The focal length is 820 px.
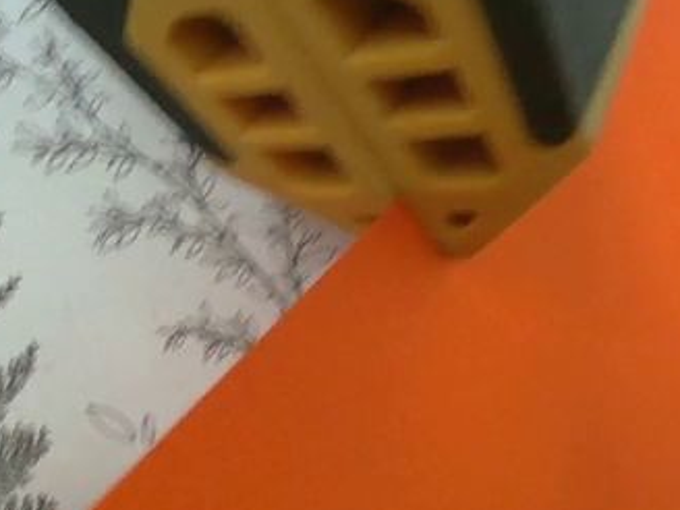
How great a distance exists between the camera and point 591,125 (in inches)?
3.45

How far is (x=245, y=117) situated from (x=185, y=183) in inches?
2.27

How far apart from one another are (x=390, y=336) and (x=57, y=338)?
5.8cm

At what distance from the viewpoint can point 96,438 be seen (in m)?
0.132

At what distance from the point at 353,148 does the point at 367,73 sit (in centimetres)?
1.5

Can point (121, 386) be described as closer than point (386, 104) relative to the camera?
No

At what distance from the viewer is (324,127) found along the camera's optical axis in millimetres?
97

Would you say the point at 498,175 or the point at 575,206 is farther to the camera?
the point at 575,206

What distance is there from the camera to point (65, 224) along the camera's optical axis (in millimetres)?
146

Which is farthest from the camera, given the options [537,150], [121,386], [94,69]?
[94,69]

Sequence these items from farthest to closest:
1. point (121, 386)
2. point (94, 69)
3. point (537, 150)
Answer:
point (94, 69)
point (121, 386)
point (537, 150)

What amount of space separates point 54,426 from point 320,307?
0.050 metres

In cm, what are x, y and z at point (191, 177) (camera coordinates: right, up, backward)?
(-2.9, 1.5, -15.7)

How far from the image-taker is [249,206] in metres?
0.158

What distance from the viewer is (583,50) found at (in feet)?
0.264

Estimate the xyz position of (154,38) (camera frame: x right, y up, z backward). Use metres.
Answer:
(-0.020, 0.024, -0.090)

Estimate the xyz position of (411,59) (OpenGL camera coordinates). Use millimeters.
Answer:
(7, 19, -82)

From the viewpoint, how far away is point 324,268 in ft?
0.518

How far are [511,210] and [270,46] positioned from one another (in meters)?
0.038

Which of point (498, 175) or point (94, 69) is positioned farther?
point (94, 69)

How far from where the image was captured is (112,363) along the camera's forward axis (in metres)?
0.138

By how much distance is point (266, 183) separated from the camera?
4.51 inches
